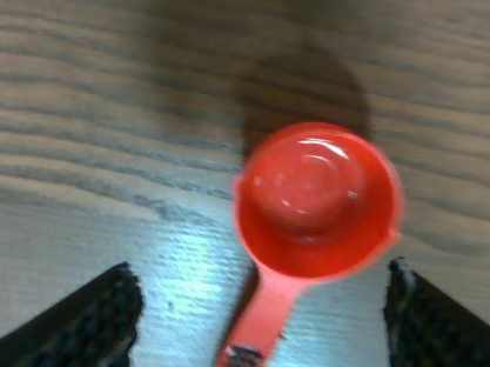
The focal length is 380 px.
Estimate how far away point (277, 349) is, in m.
0.190
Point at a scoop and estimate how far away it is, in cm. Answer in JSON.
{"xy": [319, 201], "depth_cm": 17.4}
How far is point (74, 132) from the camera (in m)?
0.165
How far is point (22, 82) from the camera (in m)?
0.159
